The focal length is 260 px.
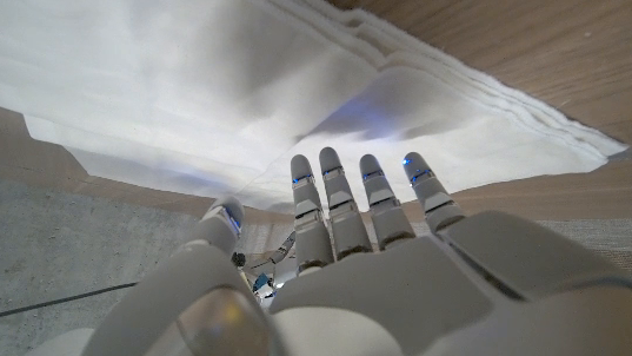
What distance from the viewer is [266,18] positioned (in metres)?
0.12

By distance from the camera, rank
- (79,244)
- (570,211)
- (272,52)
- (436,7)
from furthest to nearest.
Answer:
(79,244)
(570,211)
(272,52)
(436,7)

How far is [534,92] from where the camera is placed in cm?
15.4

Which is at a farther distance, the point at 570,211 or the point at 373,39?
the point at 570,211

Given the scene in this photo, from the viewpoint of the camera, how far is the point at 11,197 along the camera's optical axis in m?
0.58

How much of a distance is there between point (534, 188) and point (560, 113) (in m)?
0.17

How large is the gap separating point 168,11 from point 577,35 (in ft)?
0.59

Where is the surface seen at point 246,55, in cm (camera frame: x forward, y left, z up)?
(14.1, 3.8, 6.0)

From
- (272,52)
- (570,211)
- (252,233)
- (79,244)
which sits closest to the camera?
(272,52)

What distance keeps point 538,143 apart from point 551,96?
54 mm

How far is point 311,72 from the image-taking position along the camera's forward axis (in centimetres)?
14.8

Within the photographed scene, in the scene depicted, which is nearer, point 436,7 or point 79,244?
point 436,7

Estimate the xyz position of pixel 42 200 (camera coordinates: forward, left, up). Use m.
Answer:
(0.624, 0.689, -0.053)

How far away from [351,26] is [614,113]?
0.17 metres

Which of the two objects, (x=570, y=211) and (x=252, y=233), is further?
(x=252, y=233)

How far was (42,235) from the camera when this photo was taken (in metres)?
0.61

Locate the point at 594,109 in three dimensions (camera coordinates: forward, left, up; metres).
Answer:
(0.165, -0.165, 0.037)

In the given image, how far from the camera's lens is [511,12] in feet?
0.36

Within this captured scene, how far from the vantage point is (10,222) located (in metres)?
0.58

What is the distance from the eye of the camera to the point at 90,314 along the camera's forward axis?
2.129 feet

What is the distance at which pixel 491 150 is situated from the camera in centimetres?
21.9

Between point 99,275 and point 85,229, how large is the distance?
122 millimetres

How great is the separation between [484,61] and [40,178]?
2.572 feet
